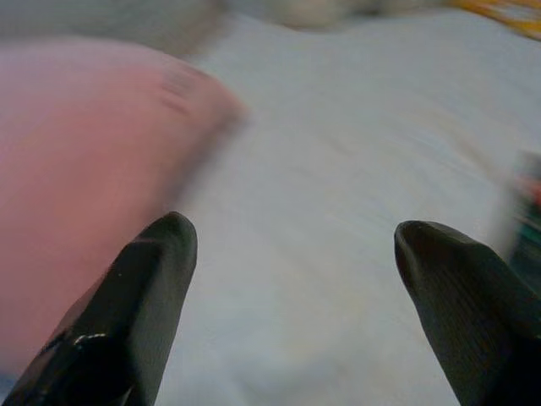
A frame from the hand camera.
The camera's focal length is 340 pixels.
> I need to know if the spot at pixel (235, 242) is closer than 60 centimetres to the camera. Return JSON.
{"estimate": true}
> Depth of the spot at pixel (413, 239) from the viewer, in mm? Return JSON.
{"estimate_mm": 94}
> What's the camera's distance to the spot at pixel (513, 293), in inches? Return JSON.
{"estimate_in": 2.5}
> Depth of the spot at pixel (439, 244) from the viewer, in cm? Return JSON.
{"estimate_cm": 8.2}
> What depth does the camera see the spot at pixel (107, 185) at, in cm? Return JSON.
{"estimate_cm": 24.2}
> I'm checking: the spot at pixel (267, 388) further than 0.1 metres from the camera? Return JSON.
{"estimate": true}
